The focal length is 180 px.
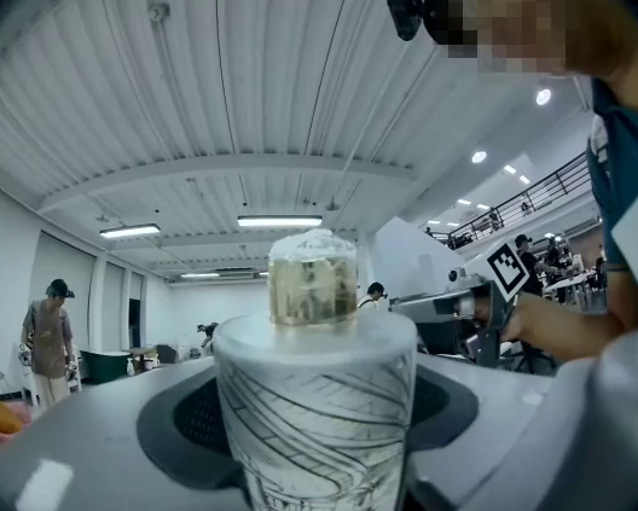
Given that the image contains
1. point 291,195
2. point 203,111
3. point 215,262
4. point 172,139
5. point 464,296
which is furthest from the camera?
point 215,262

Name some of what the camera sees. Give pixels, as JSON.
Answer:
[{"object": "frosted white container", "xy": [312, 389]}, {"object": "person", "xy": [48, 337]}, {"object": "clear knob", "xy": [312, 278]}]

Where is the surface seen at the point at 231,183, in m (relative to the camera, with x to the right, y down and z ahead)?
(-1.101, -0.929, 2.117)

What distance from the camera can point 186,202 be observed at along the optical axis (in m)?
2.286

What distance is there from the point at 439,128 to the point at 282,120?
5.321 ft

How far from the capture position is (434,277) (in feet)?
11.969

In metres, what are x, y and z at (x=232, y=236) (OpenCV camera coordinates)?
(-1.717, -0.399, 3.444)

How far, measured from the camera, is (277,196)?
8.302 feet

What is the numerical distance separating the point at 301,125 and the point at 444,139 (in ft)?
5.061

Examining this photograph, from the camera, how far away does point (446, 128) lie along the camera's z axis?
1535 mm

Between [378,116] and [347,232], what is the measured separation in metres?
2.634

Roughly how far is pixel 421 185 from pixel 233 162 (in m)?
2.279

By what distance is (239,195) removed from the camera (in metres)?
2.372

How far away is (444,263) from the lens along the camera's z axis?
192.50 inches

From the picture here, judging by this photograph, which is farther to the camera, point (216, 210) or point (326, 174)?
point (216, 210)

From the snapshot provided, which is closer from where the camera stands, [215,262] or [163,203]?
[163,203]

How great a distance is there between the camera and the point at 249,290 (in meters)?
5.472

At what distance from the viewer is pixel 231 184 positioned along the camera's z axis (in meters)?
2.138
